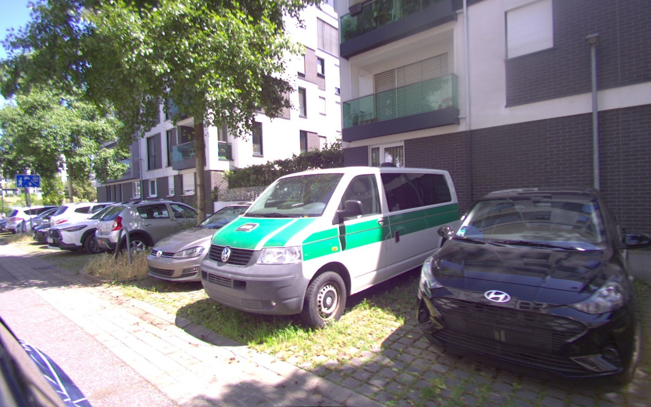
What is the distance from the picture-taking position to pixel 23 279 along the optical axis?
23.9ft

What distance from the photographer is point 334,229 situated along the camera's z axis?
157 inches

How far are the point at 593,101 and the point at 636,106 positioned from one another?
736mm

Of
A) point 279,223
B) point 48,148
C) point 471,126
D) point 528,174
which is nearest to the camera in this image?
point 279,223

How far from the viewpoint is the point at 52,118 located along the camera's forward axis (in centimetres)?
1491

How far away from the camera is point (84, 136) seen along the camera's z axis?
54.2 ft

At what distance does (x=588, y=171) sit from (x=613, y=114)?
127cm

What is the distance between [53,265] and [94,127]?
1015 cm

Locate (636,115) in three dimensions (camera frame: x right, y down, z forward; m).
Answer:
(6.68, -1.79, 7.15)

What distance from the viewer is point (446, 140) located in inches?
388

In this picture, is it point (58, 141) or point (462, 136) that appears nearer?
point (462, 136)

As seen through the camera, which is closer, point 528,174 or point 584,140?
point 584,140

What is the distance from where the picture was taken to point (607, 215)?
381cm

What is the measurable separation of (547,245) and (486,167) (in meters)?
6.91

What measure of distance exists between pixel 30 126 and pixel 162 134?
7679 mm

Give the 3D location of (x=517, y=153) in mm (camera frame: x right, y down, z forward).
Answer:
(5119, -1237, 8805)

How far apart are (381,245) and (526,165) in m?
6.21

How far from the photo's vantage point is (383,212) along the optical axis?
4731 mm

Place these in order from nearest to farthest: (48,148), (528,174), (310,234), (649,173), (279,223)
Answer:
(310,234)
(279,223)
(649,173)
(528,174)
(48,148)

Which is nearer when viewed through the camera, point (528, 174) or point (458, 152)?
point (528, 174)

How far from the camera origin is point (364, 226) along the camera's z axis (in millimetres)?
4376

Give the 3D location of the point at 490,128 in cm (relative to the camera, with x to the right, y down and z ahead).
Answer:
(460, -195, 917)

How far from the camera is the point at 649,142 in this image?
7.03m
